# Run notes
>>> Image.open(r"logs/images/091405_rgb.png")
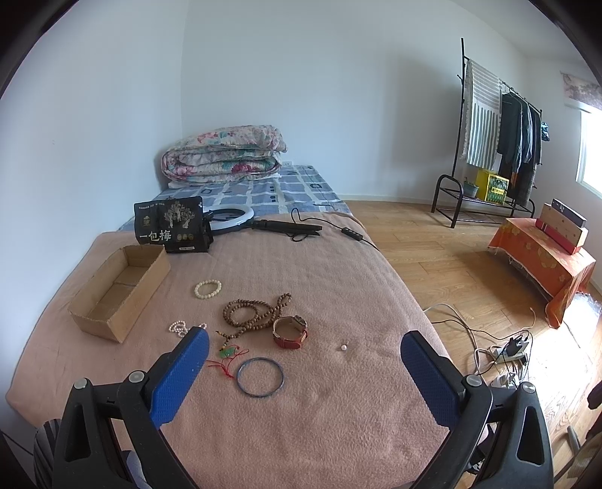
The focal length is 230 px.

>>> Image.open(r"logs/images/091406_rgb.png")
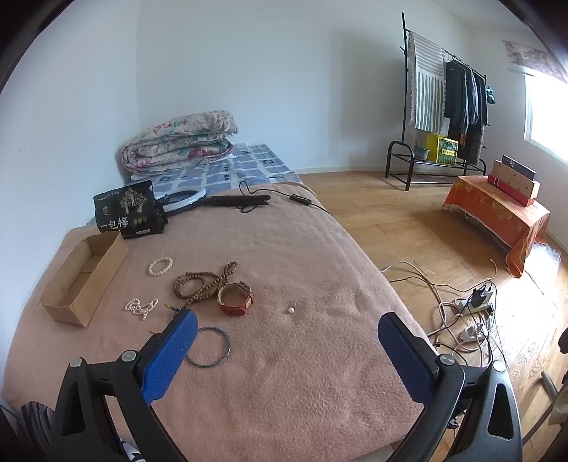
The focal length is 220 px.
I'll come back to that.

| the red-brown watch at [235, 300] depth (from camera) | 35.1 cm |
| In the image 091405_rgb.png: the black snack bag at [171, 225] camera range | 55.8 cm |
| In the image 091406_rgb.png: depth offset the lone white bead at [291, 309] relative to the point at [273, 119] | -122.8 cm |
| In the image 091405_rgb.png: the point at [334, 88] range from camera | 139.1 cm |
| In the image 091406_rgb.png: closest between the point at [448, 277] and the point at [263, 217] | the point at [263, 217] |
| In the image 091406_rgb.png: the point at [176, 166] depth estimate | 114.8 cm |
